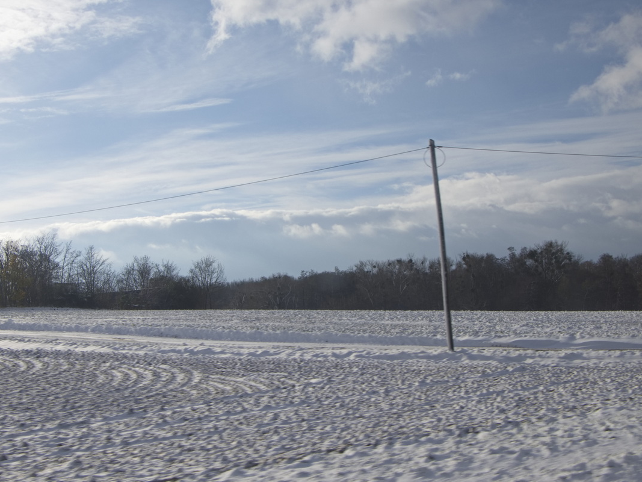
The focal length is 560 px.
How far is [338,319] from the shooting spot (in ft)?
104

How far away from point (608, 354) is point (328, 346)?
30.2 ft

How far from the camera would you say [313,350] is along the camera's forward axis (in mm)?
19171

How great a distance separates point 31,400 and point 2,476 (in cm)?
476

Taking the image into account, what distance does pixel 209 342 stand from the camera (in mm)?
22376

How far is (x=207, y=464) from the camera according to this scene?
649 cm

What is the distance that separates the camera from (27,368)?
15.3 m

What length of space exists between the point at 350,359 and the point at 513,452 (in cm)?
1057

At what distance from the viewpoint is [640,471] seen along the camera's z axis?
18.9 feet

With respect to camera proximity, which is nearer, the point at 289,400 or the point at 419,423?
the point at 419,423

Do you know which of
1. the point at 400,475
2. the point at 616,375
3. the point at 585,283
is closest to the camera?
the point at 400,475

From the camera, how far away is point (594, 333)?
2157 cm

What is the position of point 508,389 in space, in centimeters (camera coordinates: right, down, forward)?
(375, 298, 1128)

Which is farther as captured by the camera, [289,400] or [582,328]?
[582,328]

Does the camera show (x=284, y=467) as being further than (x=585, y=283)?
No

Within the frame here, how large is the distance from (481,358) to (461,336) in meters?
5.32

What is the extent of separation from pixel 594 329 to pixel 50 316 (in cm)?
3400

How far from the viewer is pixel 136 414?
30.4ft

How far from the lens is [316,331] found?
990 inches

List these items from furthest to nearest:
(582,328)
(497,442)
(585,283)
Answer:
1. (585,283)
2. (582,328)
3. (497,442)

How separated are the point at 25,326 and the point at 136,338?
10.6 meters

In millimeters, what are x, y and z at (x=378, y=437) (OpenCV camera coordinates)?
(775, 2659, 7628)

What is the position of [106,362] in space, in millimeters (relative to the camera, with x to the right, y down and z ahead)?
(-6316, 3578, 16580)
